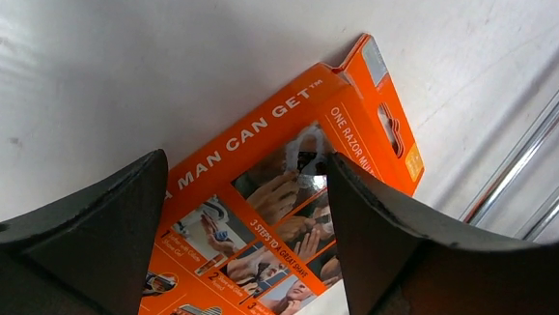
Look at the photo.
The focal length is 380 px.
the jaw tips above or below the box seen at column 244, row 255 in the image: above
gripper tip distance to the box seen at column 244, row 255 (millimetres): 43
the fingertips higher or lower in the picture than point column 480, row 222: higher
